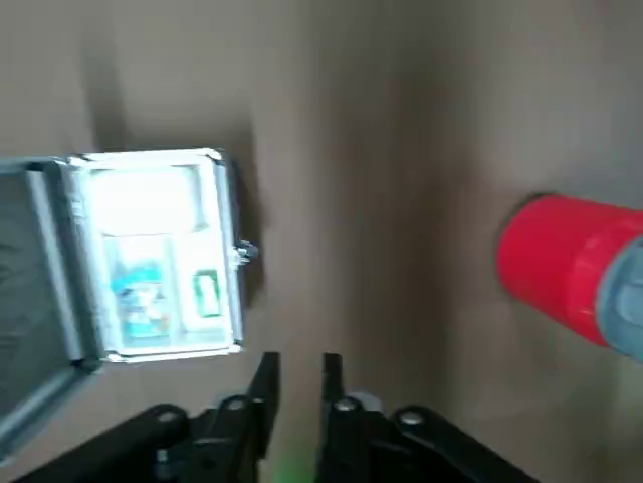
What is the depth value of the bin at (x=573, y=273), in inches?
18.6 in.
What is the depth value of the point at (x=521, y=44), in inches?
21.9 in.
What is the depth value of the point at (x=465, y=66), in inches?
21.8 in.
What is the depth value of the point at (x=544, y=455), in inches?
29.7 in.
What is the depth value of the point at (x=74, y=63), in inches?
19.4 in.
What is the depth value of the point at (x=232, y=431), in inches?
3.8 in.
